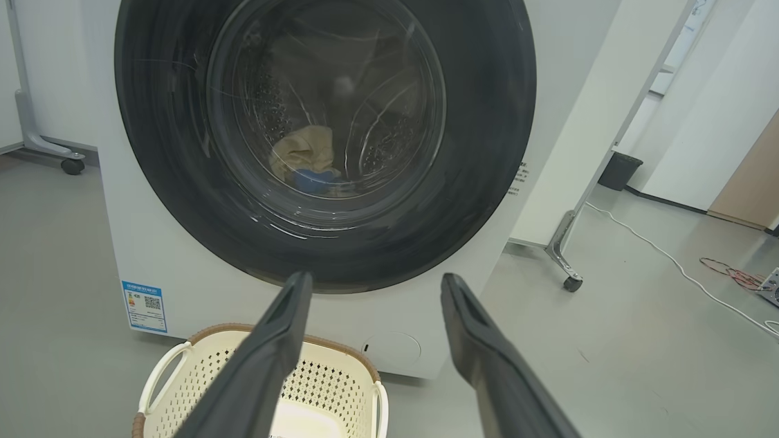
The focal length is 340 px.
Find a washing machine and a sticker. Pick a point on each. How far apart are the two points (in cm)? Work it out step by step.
Washing machine: pixel (403, 79), depth ≈ 41.4 cm
Sticker: pixel (144, 307), depth ≈ 56.4 cm
Difference in the image plane ≈ 52.8 cm
Depth difference = 56.4 − 41.4 = 15.0 cm
Total distance = √(difference in the image plane² + depth difference²) = √(52.8² + 15.0²) = 54.9 cm
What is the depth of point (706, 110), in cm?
286.2
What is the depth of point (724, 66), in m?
2.676
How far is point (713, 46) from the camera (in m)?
2.743
